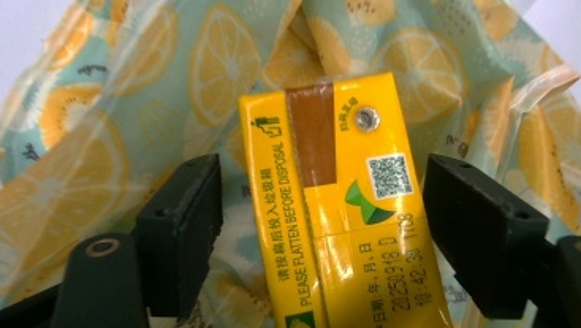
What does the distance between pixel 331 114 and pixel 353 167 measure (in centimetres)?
1.4

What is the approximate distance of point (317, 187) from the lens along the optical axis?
8.3cm

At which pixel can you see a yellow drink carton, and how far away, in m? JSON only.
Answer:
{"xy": [337, 205], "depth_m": 0.083}

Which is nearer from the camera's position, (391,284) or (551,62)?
(391,284)

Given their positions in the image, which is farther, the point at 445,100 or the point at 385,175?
the point at 445,100

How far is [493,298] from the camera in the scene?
2.76 inches

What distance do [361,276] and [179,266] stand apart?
42 mm

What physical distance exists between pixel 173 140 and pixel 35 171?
41 mm

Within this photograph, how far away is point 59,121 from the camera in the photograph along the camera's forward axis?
0.182 meters

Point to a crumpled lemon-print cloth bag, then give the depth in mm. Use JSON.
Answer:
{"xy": [195, 54], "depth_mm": 116}

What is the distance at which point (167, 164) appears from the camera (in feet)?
0.409

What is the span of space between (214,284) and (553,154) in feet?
0.430

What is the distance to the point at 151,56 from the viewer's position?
0.104 metres

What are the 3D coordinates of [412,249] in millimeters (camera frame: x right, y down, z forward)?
(28, 20, 80)

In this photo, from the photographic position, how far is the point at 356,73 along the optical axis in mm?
166

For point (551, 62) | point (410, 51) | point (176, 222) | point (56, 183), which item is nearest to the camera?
point (176, 222)

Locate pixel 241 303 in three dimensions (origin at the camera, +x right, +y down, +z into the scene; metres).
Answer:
(-0.018, 0.050, 0.125)

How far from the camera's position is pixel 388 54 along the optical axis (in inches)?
6.27

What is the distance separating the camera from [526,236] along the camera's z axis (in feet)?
0.216
